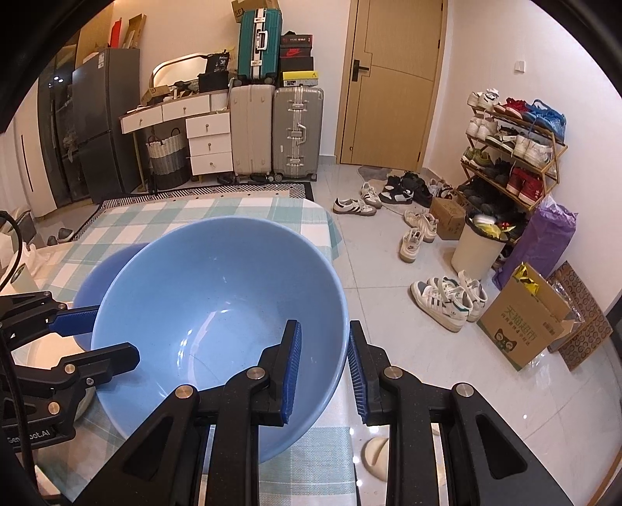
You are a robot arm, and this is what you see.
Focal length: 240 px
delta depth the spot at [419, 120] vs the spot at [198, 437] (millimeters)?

2030

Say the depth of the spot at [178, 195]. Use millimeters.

1587

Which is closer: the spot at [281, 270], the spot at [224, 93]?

spot at [281, 270]

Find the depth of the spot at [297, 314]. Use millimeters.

166

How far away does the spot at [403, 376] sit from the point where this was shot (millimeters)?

73

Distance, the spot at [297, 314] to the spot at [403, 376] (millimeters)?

104

